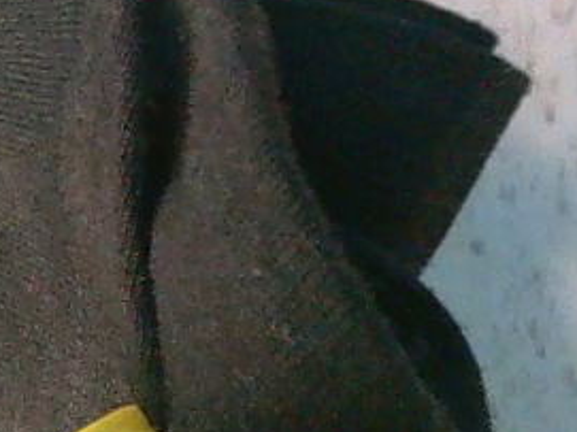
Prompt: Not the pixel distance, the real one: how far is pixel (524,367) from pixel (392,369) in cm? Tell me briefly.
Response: My estimate is 11.0 cm.

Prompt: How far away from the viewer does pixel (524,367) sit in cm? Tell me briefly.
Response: Roughly 17.4 cm from the viewpoint.

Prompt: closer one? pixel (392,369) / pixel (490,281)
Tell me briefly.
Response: pixel (392,369)

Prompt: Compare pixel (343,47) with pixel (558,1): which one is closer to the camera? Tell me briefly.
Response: It looks like pixel (343,47) is nearer.

